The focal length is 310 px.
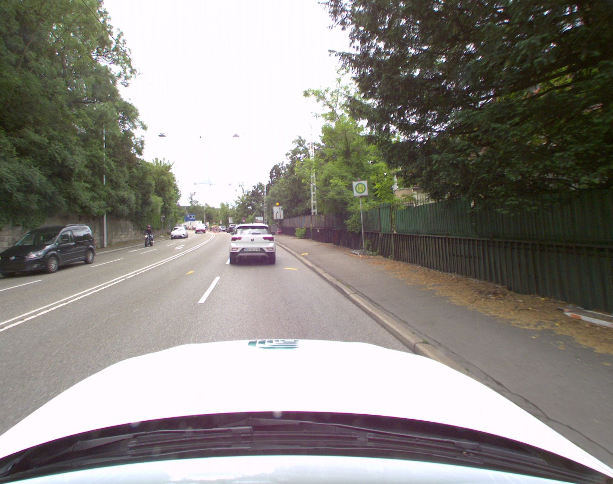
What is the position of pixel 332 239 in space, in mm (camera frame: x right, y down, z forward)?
(1559, -227, 21062)

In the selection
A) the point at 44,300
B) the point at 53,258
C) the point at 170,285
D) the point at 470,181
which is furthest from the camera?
the point at 53,258

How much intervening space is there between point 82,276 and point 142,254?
8112 millimetres

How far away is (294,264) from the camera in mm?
11693

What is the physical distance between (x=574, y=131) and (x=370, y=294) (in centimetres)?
384

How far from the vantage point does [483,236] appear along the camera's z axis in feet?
22.8

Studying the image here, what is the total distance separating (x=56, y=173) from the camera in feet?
49.0

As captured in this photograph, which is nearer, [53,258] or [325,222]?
[53,258]

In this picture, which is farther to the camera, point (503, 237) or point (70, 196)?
point (70, 196)

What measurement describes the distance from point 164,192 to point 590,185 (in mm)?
43751

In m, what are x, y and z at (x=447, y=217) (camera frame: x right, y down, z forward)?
(3.36, -0.61, 8.08)

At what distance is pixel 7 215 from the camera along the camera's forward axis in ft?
41.8

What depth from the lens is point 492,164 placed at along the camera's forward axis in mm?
4755

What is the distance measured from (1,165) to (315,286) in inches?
574

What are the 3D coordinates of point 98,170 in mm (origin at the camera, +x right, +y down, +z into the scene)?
(-14204, -4797, 19553)

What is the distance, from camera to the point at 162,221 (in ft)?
132

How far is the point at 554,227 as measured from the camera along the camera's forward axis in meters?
5.38

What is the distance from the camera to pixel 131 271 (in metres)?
10.1

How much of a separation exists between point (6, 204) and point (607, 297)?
1903cm

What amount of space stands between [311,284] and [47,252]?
10.4 m

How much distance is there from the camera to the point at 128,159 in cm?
2472

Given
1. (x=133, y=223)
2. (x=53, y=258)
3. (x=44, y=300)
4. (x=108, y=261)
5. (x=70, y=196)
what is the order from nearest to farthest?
(x=44, y=300) → (x=53, y=258) → (x=108, y=261) → (x=70, y=196) → (x=133, y=223)

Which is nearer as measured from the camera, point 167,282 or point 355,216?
point 167,282
